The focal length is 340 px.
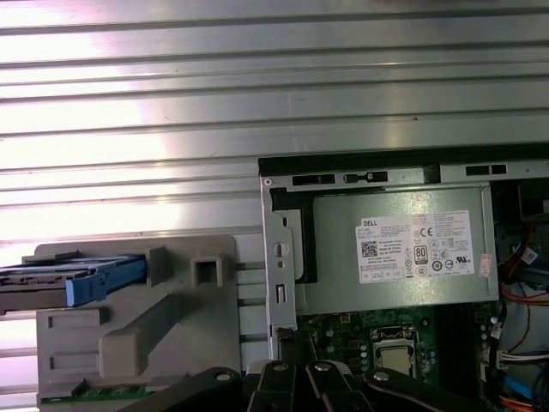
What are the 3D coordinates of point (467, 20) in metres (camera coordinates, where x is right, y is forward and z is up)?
(0.224, 0.391, 0.222)

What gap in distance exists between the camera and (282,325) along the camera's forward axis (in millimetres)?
204

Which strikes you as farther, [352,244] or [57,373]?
[57,373]

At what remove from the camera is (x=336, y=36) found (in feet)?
1.272

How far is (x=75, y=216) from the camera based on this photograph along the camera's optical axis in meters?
0.375

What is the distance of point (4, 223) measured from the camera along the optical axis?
0.373m

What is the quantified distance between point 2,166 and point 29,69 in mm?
113

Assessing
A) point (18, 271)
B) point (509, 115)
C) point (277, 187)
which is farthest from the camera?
point (509, 115)

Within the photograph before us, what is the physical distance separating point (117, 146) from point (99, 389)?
0.261 metres

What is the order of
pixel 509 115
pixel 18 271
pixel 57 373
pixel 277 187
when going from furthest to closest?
pixel 509 115, pixel 57 373, pixel 18 271, pixel 277 187

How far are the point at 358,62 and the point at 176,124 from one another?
0.721ft

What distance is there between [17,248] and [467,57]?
555 mm

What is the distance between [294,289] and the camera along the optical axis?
205mm

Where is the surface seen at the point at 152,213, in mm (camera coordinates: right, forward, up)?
(-136, 377, -3)

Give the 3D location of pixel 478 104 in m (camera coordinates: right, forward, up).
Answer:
(0.236, 0.390, 0.123)

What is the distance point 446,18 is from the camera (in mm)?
391

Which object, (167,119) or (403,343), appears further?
(167,119)

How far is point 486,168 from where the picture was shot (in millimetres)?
215

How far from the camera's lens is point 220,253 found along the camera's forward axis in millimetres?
372

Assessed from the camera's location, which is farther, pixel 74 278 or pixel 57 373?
pixel 57 373

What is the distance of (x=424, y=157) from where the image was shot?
0.213 metres

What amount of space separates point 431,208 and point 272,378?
16.8 cm

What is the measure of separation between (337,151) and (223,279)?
18.8cm
